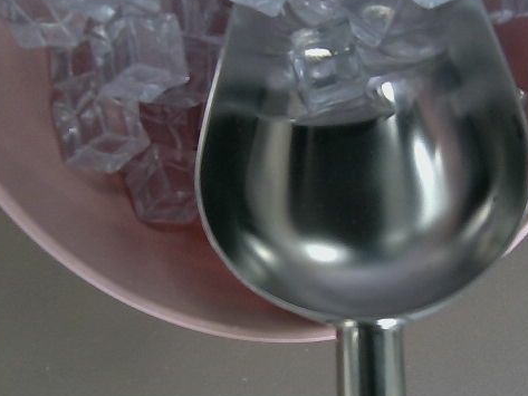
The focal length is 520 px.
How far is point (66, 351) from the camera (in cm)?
23.8
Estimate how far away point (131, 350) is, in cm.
24.3
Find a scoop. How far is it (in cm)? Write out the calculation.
Position in the image: (356, 219)
Edge pixels: (225, 263), (507, 248)
Span in pixels = √((507 - 225)² + (263 - 248)²) = 282 px
True span ≈ 7.7 cm
Distance from the camera = focal length · true span / span in pixels = 520 · 7.7 / 282 = 14.2 cm
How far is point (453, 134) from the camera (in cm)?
15.0
